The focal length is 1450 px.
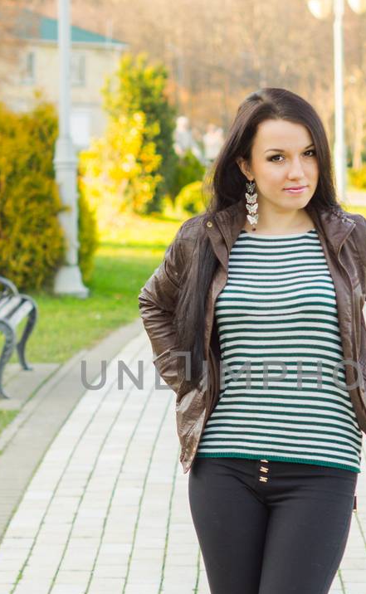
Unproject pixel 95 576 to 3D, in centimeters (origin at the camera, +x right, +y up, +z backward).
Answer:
(-35, -112, -581)

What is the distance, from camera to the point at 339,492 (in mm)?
3221

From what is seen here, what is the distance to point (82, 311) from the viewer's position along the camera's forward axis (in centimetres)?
1456

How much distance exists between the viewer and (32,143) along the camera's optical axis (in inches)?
620

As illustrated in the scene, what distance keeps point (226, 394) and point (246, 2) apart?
2396 inches

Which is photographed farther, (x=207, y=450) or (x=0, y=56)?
(x=0, y=56)

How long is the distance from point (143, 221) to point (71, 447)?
759 inches

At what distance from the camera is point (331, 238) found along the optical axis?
333 centimetres

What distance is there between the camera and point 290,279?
329cm

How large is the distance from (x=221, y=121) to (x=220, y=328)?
64239 mm

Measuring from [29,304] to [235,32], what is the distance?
174 feet

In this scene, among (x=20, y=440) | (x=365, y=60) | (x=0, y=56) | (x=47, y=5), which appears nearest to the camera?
(x=20, y=440)

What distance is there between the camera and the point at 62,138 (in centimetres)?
1536

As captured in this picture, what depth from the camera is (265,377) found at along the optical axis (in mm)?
3283

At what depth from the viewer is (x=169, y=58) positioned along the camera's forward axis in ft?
221

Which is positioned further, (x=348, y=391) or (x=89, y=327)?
(x=89, y=327)

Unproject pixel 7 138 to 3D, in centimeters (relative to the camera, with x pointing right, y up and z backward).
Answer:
(-185, 167, -1563)

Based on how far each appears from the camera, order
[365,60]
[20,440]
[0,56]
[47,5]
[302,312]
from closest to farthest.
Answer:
[302,312]
[20,440]
[0,56]
[365,60]
[47,5]

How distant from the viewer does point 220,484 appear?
10.6 ft

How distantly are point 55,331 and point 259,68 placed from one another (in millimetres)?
49563

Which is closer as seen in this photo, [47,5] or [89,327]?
[89,327]

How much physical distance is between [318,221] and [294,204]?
10 cm

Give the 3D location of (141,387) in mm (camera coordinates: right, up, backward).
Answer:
(-290, -637, -10148)
